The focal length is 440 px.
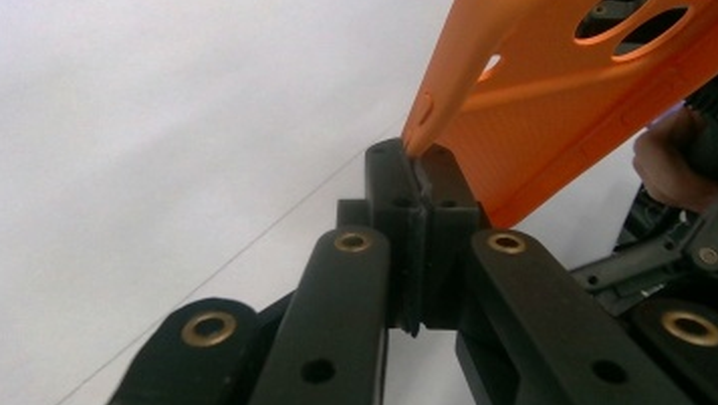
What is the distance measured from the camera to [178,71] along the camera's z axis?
27.3 centimetres

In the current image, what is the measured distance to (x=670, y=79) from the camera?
12.3 cm

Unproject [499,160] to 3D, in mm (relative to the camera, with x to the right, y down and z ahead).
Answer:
(48, -15, 149)

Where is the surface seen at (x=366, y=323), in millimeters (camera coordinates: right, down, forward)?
(1, 17, 60)

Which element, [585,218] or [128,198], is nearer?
[128,198]

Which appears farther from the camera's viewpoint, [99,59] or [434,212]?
[99,59]

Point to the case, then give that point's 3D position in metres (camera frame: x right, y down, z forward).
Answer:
(593, 85), at (0.067, -0.033, 0.122)

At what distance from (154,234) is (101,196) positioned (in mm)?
32

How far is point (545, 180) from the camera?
0.165m

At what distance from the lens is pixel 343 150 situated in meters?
0.296

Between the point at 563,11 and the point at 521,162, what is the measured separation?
6.9cm

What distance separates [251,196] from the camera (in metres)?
0.254

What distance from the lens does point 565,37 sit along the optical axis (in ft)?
0.331

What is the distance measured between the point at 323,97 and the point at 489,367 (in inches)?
10.24

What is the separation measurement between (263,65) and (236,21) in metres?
0.040

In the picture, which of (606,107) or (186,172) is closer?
(606,107)

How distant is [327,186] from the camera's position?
278mm

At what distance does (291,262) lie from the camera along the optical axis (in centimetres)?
24.6
